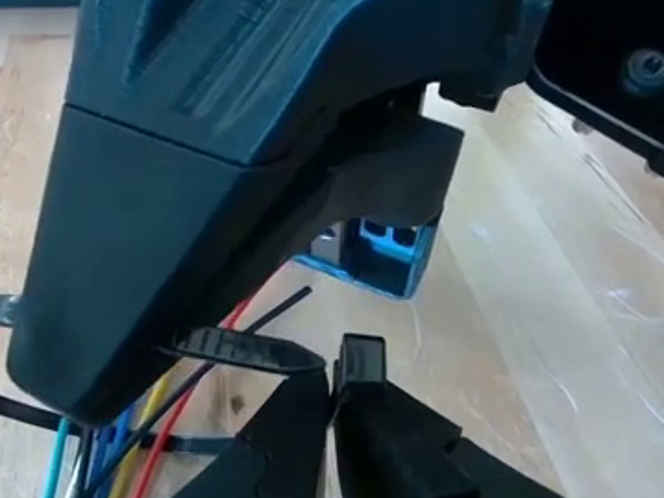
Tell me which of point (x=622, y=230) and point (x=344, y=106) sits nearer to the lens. point (x=344, y=106)
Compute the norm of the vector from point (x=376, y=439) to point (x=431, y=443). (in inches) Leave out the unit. 0.3
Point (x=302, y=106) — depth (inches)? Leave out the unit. 3.0
